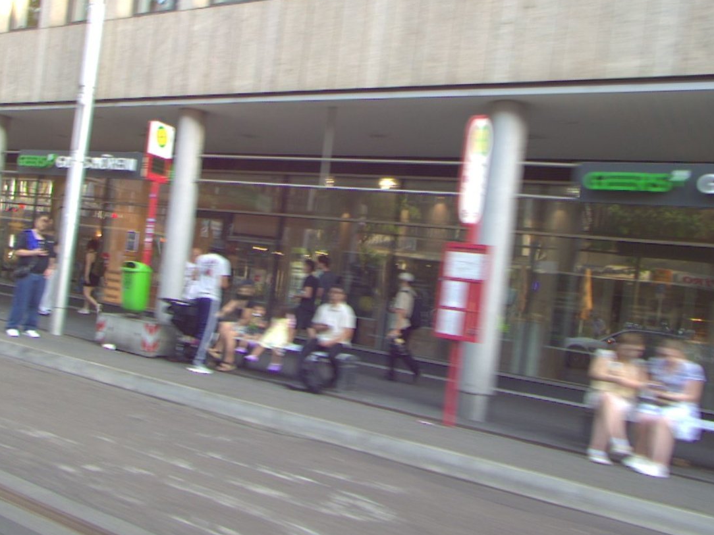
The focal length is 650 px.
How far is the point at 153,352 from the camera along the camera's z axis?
9.36 metres

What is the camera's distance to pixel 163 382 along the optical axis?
744 centimetres

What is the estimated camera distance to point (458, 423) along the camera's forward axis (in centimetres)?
785

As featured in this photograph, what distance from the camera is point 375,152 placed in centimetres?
1199

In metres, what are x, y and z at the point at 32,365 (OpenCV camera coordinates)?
(-4.29, 1.25, 8.25)

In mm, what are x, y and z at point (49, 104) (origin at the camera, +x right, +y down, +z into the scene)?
(-5613, -2854, 11549)

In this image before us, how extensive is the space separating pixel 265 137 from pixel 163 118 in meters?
1.81

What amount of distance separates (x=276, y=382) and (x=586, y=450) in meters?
4.06

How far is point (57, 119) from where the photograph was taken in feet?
39.9

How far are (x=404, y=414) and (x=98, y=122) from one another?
8114mm

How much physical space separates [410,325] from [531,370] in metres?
2.33

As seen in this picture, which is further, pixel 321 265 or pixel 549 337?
pixel 321 265

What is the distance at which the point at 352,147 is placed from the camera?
11.8 m

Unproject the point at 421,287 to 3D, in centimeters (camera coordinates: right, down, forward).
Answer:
(116, 35, 1207)

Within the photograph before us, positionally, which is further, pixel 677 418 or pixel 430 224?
pixel 430 224

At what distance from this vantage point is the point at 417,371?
1027cm

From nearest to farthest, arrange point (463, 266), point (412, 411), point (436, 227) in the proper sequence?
point (463, 266) → point (412, 411) → point (436, 227)

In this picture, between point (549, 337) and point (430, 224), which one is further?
point (430, 224)

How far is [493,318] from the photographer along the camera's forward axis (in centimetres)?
808

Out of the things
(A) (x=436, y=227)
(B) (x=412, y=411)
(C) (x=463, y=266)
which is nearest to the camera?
(C) (x=463, y=266)

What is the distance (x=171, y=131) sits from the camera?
40.0 feet

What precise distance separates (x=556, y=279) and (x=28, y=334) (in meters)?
8.53

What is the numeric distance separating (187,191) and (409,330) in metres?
4.15
